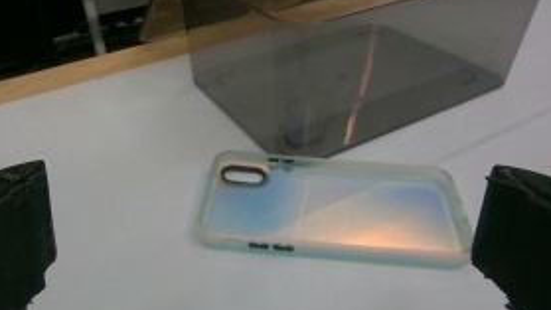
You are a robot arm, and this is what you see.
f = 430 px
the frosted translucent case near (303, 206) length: 0.153 m
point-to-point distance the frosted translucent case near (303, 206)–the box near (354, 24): 0.107 m
